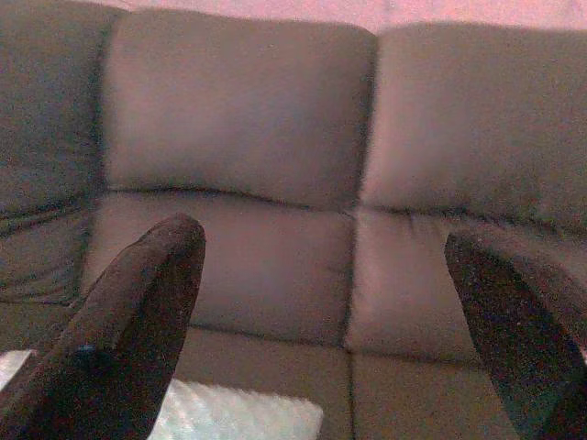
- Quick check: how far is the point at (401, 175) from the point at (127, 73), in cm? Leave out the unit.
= 53.5
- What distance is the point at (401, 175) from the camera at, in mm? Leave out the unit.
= 657
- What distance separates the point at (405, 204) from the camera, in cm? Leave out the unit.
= 68.5
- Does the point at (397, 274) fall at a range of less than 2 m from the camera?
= Yes.
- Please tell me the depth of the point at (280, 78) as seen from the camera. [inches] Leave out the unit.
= 25.2
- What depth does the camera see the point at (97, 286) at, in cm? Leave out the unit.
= 6.6
